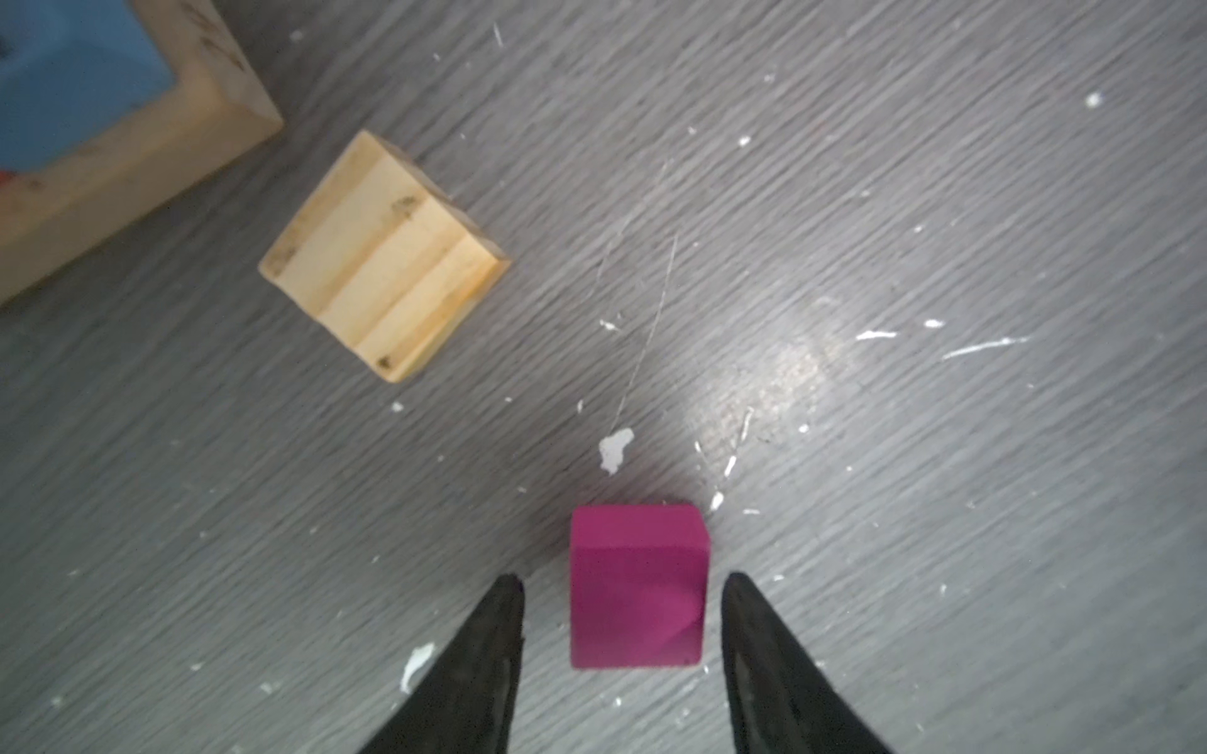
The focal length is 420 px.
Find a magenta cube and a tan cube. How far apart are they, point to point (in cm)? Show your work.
Magenta cube: pixel (639, 548), depth ≈ 8.7 cm
Tan cube: pixel (383, 260), depth ≈ 7.4 cm
Gap across the image ≈ 7.0 cm
Depth gap = 8.7 - 7.4 = 1.3 cm
Straight-line distance = √(gap across the image² + depth gap²) = √(7.0² + 1.3²) = 7.1 cm
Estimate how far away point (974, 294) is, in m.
0.096
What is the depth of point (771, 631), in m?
0.075
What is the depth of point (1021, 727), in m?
0.125
